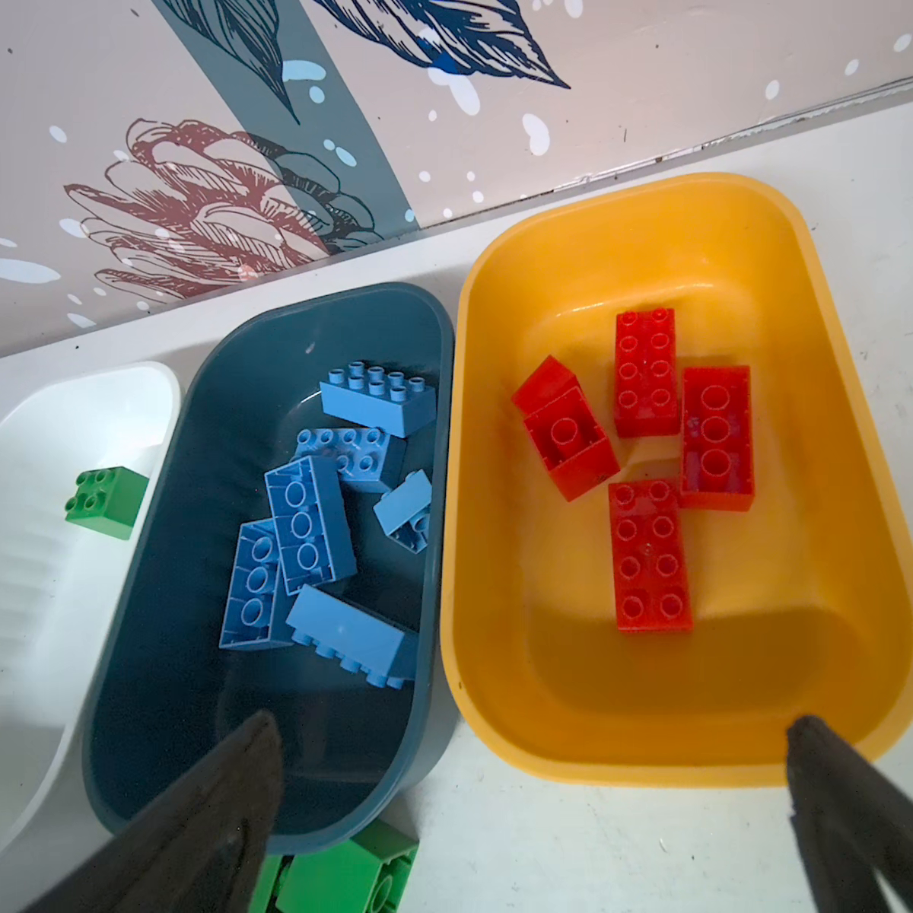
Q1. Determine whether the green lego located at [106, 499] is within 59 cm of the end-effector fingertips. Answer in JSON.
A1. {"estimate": true}

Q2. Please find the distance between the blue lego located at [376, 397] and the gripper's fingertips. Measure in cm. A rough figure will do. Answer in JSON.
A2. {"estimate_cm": 23}

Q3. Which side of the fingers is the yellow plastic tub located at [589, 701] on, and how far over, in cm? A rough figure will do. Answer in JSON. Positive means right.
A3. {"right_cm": 3}

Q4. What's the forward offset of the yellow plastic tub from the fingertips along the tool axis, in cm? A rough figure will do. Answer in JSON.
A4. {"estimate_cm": 9}

